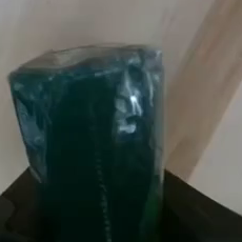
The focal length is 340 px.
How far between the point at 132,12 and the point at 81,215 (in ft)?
0.29

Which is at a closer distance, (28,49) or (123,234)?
(123,234)

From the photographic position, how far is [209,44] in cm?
14.4

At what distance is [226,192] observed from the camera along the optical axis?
16.1 cm

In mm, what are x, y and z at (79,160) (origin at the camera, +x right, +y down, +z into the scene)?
(-9, 8, 69)

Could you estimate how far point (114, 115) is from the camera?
67 mm

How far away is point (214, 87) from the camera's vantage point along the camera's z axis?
14.9 centimetres

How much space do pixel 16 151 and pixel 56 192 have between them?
7.0 cm

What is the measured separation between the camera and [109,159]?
0.07 metres

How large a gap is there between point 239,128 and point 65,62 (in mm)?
106

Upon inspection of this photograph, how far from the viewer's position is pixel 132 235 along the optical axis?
0.07 metres

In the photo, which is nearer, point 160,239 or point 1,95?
point 160,239

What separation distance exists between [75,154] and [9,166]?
0.08 metres

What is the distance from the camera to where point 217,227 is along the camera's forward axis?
66mm

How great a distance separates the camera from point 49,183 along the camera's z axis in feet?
0.23

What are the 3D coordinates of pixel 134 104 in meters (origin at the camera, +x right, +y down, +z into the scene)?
(0.002, -0.003, 0.069)

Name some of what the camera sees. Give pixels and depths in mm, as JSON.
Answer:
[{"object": "crayon box", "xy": [93, 156], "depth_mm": 68}]

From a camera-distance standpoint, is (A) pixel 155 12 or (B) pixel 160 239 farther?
(A) pixel 155 12
